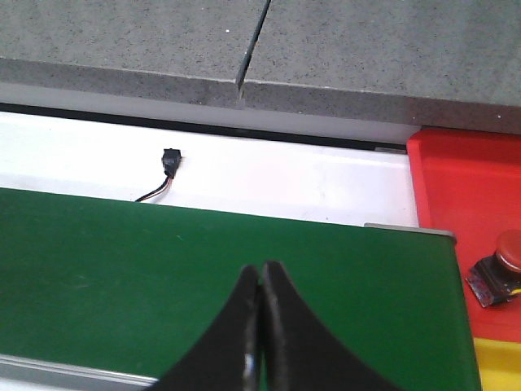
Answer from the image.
For alignment with the yellow tray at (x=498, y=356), how should the TCP move across and up or down in its own frame? Answer: right 19.5 centimetres and down 17.8 centimetres
The red button is on the left or the right of the end effector? Answer: right
would 10 centimetres of forward travel leave the gripper short of the yellow tray Answer: yes
